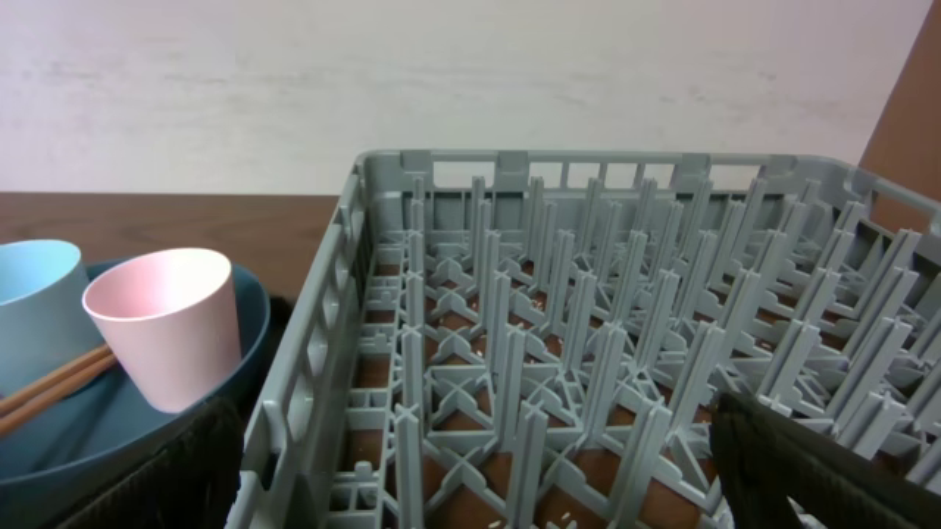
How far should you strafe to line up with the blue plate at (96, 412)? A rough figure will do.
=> left: 23 centimetres
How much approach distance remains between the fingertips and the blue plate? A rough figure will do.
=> 16 centimetres
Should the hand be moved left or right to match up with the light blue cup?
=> left
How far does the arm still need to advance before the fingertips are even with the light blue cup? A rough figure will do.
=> 16 centimetres
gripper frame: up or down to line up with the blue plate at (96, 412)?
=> down
